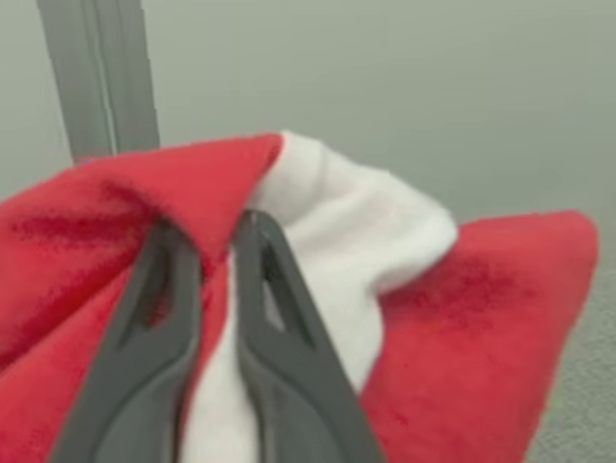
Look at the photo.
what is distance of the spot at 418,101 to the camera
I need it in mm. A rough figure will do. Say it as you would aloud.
Six hundred ninety-nine millimetres.
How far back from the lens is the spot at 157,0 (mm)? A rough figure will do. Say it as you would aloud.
Five hundred fifty-four millimetres.
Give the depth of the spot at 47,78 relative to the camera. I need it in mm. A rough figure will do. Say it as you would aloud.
Five hundred forty-seven millimetres.
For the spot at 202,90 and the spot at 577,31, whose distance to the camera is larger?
The spot at 577,31.
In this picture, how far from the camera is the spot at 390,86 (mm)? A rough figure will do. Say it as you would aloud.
Six hundred seventy-nine millimetres.
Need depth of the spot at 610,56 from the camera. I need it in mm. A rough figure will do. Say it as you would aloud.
Seven hundred sixty-nine millimetres.
